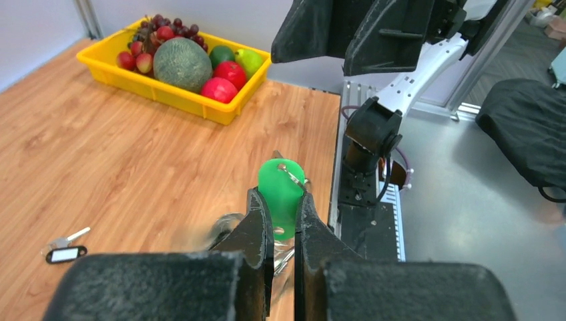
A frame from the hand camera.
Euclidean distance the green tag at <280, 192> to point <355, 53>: 88 mm.
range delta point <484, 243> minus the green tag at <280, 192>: 383 mm.
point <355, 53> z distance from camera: 156 mm.
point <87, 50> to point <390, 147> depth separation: 146 mm.
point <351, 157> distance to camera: 550 mm.
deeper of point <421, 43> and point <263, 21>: Point <263, 21>.
